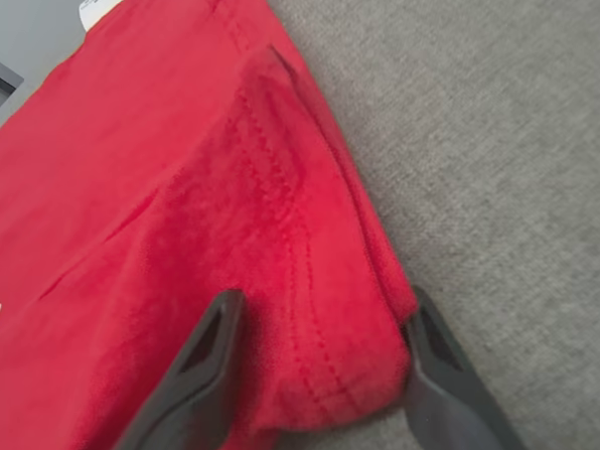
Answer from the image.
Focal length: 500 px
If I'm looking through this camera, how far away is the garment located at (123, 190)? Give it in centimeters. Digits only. 16.8
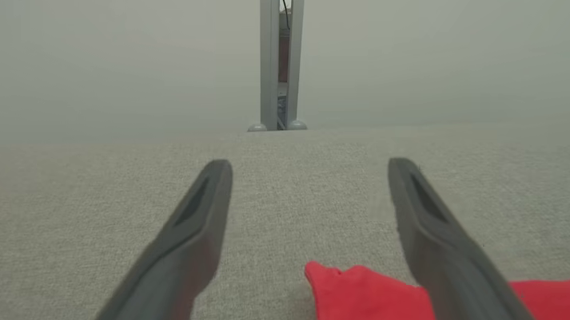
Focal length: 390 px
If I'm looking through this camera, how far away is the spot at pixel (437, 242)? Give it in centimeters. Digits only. 7.6
